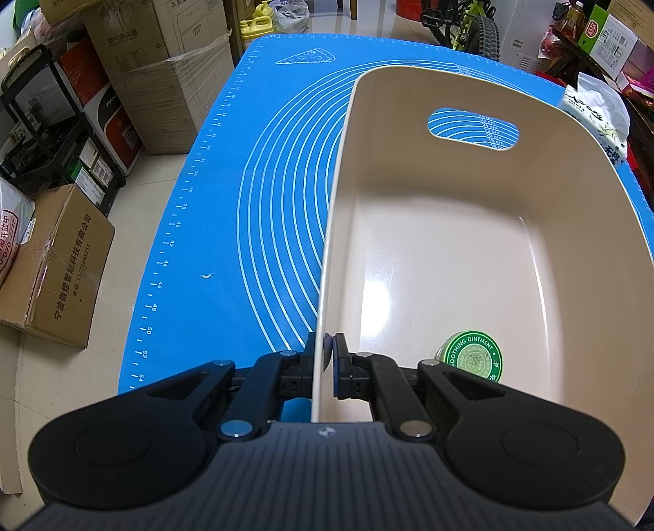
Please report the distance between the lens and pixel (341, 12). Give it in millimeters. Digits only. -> 1528
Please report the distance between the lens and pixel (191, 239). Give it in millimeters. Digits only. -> 248
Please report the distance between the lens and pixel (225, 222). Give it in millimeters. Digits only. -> 255
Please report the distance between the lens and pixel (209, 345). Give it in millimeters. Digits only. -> 209
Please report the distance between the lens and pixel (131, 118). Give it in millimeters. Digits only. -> 756
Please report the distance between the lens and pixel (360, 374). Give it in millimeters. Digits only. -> 99
